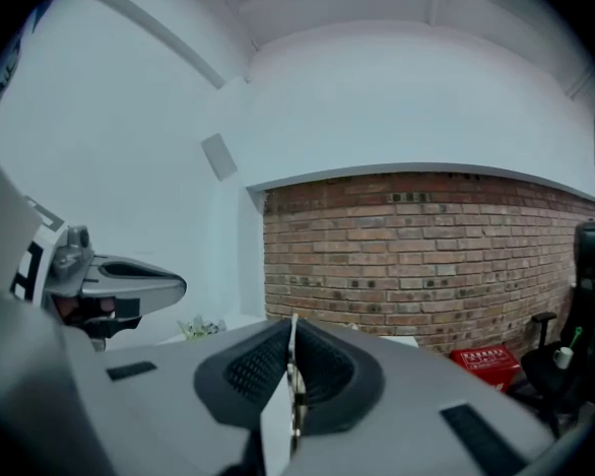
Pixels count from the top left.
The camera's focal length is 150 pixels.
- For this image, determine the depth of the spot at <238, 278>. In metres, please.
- 0.698 m
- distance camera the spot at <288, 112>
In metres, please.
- 0.727 m
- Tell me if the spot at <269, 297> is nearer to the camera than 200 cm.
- yep
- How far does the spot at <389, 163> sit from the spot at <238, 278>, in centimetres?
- 85.9 cm
